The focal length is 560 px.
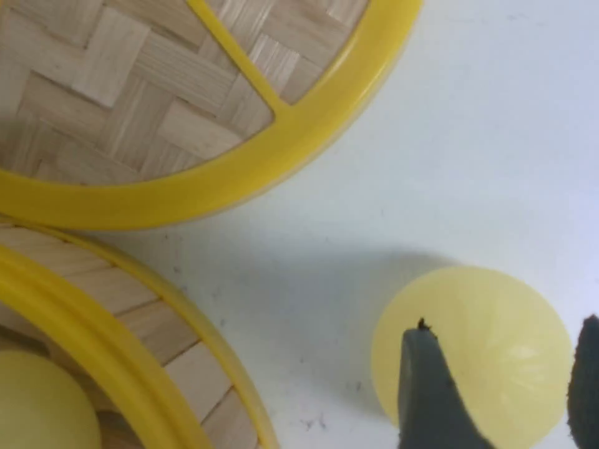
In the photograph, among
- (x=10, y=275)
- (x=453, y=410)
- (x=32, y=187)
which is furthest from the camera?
(x=32, y=187)

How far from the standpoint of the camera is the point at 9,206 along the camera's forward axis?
0.184 metres

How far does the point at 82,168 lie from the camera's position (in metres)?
0.180

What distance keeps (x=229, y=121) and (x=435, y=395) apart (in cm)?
11.0

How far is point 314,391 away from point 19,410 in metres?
0.090

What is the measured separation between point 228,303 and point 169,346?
0.136 feet

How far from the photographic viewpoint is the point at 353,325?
18.7 cm

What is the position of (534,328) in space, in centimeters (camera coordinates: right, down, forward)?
(6.2, 2.8, 15.3)

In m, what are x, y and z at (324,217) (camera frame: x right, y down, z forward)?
(0.008, -0.002, 0.188)

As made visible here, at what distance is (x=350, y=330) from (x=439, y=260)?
0.037 meters

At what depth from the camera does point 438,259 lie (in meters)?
0.184

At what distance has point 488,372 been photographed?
14.9cm

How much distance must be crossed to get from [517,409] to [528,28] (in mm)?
115

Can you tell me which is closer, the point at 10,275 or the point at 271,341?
the point at 10,275

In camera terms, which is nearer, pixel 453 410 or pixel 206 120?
pixel 453 410

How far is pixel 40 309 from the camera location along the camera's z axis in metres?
0.133

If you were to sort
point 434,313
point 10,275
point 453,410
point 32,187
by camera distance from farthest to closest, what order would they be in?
1. point 32,187
2. point 434,313
3. point 10,275
4. point 453,410

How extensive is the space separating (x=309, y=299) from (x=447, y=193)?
5.6 cm

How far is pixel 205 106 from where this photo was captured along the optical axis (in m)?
0.172

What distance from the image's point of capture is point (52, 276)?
14.2cm

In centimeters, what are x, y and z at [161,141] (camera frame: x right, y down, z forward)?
(-4.3, -2.6, 17.5)

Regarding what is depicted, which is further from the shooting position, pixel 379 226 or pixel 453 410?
pixel 379 226

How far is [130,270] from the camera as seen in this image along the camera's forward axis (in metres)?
0.179
